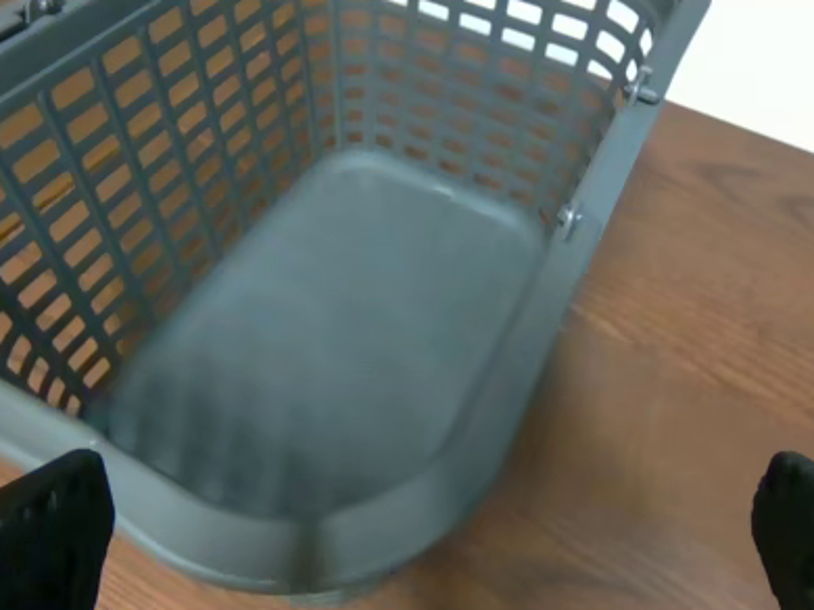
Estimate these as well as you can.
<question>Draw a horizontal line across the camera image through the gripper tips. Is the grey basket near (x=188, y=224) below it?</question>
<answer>No</answer>
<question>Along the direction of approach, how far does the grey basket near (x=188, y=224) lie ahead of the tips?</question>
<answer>Roughly 384 mm</answer>
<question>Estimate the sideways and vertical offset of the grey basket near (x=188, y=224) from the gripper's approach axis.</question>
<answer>Left: 177 mm, down: 131 mm</answer>
